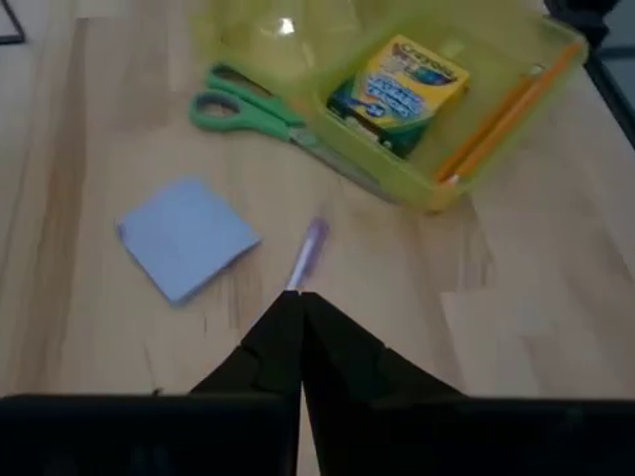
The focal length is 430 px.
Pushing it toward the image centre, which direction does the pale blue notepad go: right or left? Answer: right
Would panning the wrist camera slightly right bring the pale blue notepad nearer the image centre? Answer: no
